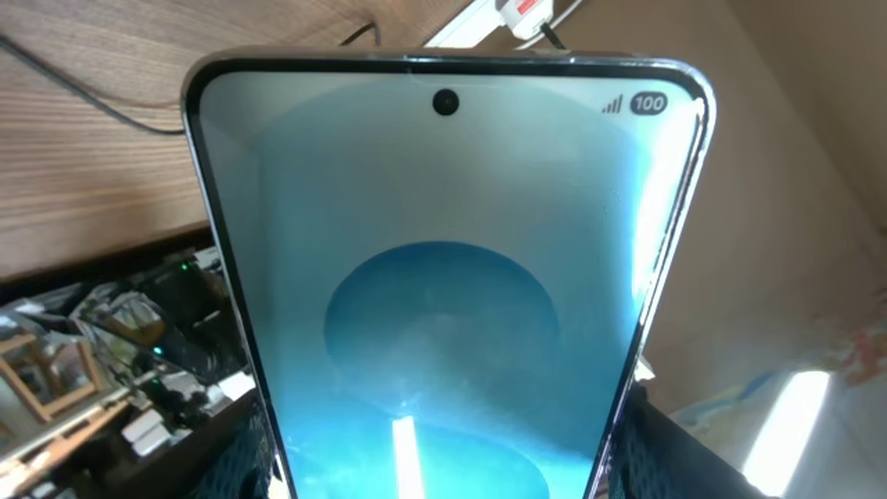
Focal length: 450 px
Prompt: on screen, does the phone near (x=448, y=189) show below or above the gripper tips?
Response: The phone near (x=448, y=189) appears above the gripper tips in the photo.

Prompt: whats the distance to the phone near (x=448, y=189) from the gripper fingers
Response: 52 mm in a straight line.

